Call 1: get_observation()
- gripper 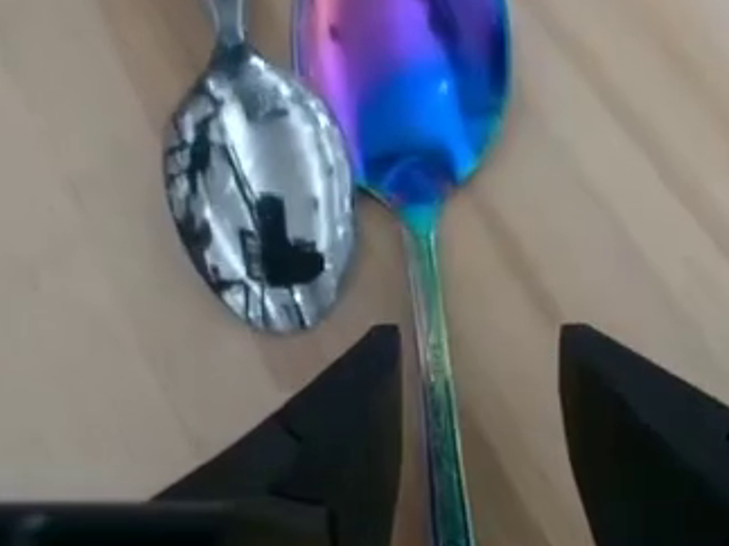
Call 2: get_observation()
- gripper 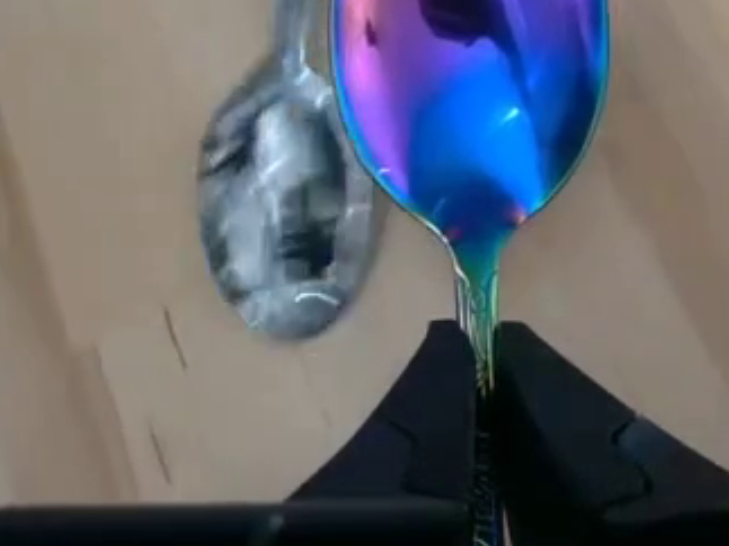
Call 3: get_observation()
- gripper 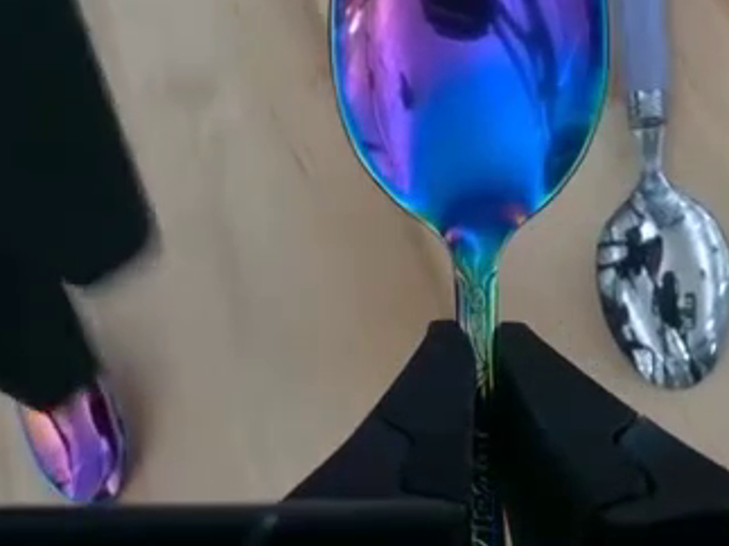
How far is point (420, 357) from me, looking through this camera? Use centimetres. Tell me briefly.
The range from the camera to point (420, 357) is 9.3 cm.
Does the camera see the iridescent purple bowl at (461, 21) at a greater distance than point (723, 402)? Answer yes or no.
no
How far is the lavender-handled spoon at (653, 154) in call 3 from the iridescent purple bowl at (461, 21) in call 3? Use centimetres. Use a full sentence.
As the crow flies, the lavender-handled spoon at (653, 154) in call 3 to the iridescent purple bowl at (461, 21) in call 3 is 12.1 cm.
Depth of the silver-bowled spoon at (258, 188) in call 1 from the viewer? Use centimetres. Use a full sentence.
The distance between the camera and the silver-bowled spoon at (258, 188) in call 1 comes out to 13.4 cm.
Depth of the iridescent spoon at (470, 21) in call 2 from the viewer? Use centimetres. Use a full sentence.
The iridescent spoon at (470, 21) in call 2 appears at a camera distance of 10.4 cm.
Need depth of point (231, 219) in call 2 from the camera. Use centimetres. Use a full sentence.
Along the camera's viewing axis, point (231, 219) in call 2 is 15.2 cm out.
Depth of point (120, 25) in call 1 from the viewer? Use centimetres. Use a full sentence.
Measured from the camera, point (120, 25) in call 1 is 15.8 cm away.
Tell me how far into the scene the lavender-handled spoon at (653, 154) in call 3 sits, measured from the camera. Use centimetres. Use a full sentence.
From where the picture was taken, the lavender-handled spoon at (653, 154) in call 3 is about 20.1 cm away.
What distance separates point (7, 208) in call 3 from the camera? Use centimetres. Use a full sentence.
Along the camera's viewing axis, point (7, 208) in call 3 is 8.5 cm out.
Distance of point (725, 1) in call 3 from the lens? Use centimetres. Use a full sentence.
Point (725, 1) in call 3 appears at a camera distance of 20.7 cm.
